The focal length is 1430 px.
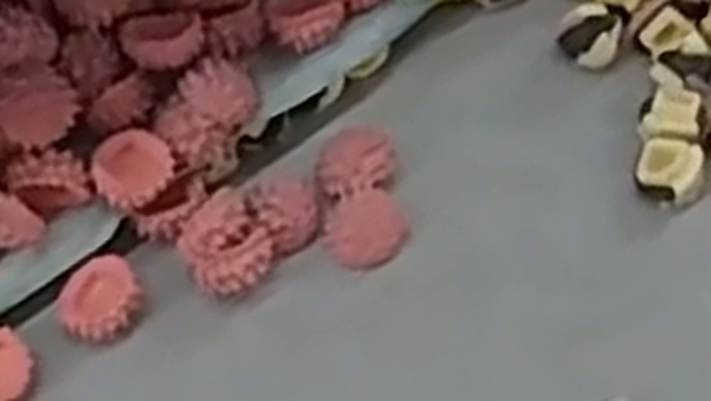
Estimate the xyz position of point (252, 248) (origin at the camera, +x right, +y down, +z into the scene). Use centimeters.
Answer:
(-2.5, 1.2, 34.1)

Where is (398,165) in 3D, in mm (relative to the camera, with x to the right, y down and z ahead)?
(11, -9, 361)

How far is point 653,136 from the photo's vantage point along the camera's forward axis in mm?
354

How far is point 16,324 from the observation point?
13.47 inches

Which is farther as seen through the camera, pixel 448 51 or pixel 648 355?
pixel 448 51

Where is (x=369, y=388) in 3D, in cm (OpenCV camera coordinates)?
(0.3, 4.3, 32.8)

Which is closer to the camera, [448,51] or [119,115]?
[119,115]

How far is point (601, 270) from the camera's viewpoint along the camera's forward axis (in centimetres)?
34.4

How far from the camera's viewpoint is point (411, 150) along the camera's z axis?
365 millimetres

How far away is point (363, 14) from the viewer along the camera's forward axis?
0.367 metres

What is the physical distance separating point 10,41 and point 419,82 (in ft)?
0.350

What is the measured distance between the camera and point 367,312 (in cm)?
34.0

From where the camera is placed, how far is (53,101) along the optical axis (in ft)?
1.097

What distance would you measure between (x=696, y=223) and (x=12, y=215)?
0.163m

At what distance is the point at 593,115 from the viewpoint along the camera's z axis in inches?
14.43

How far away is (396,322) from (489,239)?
0.105ft

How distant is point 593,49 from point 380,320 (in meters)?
0.093

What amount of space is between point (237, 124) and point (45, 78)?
4.7 centimetres

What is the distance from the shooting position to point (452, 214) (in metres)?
0.353

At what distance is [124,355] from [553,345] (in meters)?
0.101
